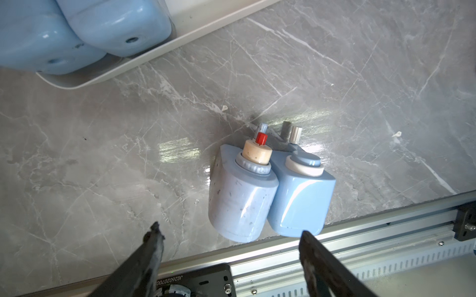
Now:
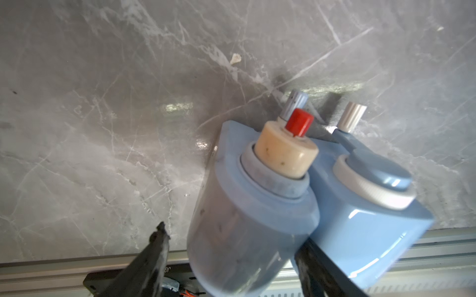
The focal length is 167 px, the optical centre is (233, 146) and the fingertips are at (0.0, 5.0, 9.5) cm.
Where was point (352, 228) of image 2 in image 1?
[293, 186]
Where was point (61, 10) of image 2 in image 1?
[125, 91]
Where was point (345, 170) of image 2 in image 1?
[289, 161]
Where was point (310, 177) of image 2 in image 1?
[271, 165]
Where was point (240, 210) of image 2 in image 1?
[239, 180]
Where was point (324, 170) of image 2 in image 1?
[281, 165]
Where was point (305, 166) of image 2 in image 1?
[267, 158]
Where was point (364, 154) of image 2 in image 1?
[299, 152]
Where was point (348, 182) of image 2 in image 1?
[290, 167]
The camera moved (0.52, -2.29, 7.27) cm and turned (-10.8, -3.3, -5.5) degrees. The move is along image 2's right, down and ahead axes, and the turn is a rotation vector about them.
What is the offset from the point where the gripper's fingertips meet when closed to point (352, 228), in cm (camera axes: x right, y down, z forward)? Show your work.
Same point in image 1: (293, 186)
Lens distortion: small
With the camera's turn undone = (293, 186) rotated by (10.8, 3.3, 5.5) degrees = (299, 160)
Disparity in y = 160 − 228 = -68 px
Pixels from centre = 160 − 146 = 14 px
Depth = (focal length × move down − pixels from centre × move ahead) / disparity = (167 × (-2.29) − 14 × 7.27) / (-68) = (-382.43 − 101.78) / (-68) = -484.21 / (-68) = 7.1 cm
Right of the camera ≈ 5.1 cm
Down from the camera ≈ 3.3 cm
From the fingertips = (right, down, depth) − fingertips = (5.1, 3.3, 7.1) − (0.0, 5.0, 9.5) = (5.1, -1.7, -2.4) cm
Is that point where the fingertips would close? no
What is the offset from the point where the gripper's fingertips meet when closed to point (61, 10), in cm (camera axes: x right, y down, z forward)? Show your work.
Same point in image 1: (125, 91)
Lens distortion: small
With the camera's turn undone = (125, 91) rotated by (10.8, 3.3, 5.5) degrees = (137, 45)
Disparity in x = 137 − 61 = 76 px
Pixels from centre = 137 − 233 = -96 px
Depth = (focal length × move right − pixels from centre × move ahead) / disparity = (167 × 0.52 − (-96) × 7.27) / 76 = (86.84 − (-697.92)) / 76 = 784.76 / 76 = 10.3 cm
Right of the camera ≈ -10.6 cm
Down from the camera ≈ -7.9 cm
From the fingertips = (right, down, depth) − fingertips = (-10.6, -7.9, 10.3) − (0.0, 5.0, 9.5) = (-10.6, -12.9, 0.8) cm
Is that point where the fingertips would close? no
